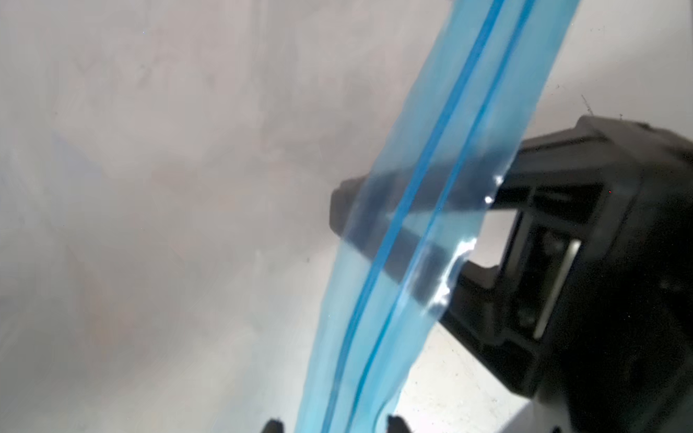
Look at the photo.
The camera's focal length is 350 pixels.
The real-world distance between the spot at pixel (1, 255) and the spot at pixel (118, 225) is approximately 5.5 cm.
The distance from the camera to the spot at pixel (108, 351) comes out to 17.3 cm.
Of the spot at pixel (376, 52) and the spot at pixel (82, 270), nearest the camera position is the spot at pixel (82, 270).
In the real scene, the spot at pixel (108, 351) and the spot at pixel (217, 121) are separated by 13.6 cm, point to point.
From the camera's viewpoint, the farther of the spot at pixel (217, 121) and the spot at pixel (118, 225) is the spot at pixel (217, 121).
